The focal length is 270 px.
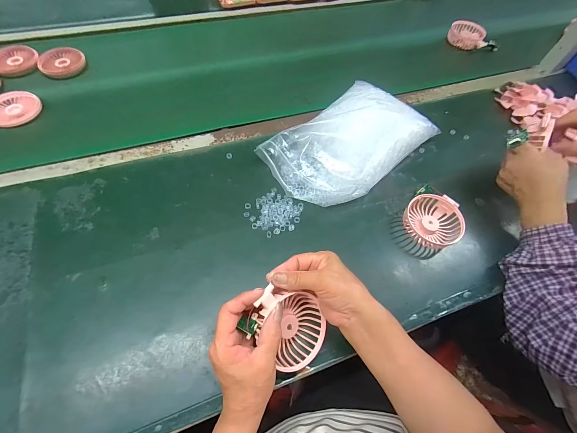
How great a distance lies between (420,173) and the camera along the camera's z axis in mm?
517

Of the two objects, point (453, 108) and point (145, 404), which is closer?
point (145, 404)

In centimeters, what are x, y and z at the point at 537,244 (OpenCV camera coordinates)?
(36.4, 4.2, 39.7)

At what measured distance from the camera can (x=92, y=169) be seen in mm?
458

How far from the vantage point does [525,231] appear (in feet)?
1.393

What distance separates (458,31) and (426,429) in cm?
94.9

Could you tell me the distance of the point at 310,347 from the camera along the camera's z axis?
0.336m

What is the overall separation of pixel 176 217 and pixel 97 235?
11.2 centimetres

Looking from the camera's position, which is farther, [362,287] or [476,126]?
[476,126]

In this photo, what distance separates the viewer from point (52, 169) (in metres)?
0.452

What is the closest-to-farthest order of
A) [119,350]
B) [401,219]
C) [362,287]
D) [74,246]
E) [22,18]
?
[362,287]
[119,350]
[74,246]
[401,219]
[22,18]

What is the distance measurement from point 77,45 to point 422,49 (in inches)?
34.85

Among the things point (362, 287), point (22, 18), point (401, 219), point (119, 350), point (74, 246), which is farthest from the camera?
point (22, 18)

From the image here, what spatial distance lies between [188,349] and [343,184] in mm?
331

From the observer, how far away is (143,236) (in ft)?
1.322

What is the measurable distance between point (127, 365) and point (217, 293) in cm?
12.9

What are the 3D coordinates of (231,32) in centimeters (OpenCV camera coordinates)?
(-15.3, -49.7, 73.4)

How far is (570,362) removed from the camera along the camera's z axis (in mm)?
332

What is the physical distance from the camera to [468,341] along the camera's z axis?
0.544 metres

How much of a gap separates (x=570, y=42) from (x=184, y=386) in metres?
1.087

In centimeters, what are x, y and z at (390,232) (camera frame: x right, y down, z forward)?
(16.8, 2.7, 44.8)

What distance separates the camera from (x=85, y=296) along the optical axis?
355 millimetres

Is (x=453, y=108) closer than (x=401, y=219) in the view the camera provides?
No
